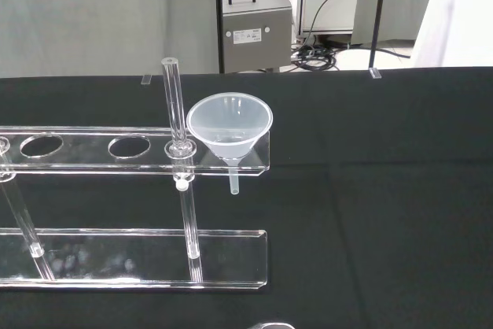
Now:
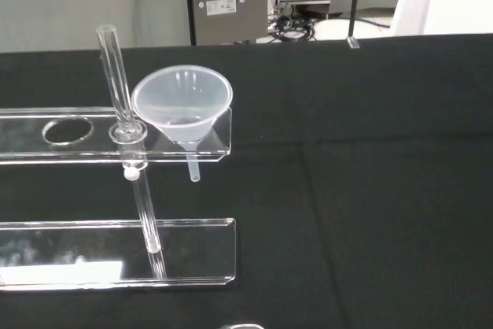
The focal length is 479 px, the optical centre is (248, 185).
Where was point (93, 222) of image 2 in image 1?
[138, 230]
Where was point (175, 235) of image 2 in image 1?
[212, 244]
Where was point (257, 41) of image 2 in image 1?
[280, 69]
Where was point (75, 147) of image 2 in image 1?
[135, 160]
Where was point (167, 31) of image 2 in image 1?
[196, 58]
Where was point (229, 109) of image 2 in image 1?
[268, 131]
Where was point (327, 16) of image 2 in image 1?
[348, 46]
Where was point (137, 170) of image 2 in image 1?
[187, 182]
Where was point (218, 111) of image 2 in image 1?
[260, 132]
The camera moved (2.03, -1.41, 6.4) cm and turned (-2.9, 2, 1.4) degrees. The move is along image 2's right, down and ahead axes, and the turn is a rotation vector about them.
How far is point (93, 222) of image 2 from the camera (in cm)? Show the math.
In image 1: (138, 230)
Lens distortion: small
Without the rotation = (138, 230) rotated by (2.9, -2, -1.4) degrees = (122, 209)
Shift in x = 122 - 93 = 29 px
Pixels from centre = 122 - 248 = -126 px
Depth = (focal length × move right - pixels from centre × move ahead) / shift = (479 × 2.03 - (-126) × 6.4) / 29 = (972.37 - (-806.4)) / 29 = 1778.77 / 29 = 61.3 cm
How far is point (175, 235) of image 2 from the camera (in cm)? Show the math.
In image 1: (212, 244)
Lens distortion: small
Without the rotation = (212, 244) rotated by (2.9, -2, -1.4) degrees = (197, 221)
Shift in x = 197 - 175 = 22 px
Pixels from centre = 197 - 248 = -51 px
Depth = (focal length × move right - pixels from centre × move ahead) / shift = (479 × 2.03 - (-51) × 6.4) / 22 = (972.37 - (-326.4)) / 22 = 1298.77 / 22 = 59.0 cm
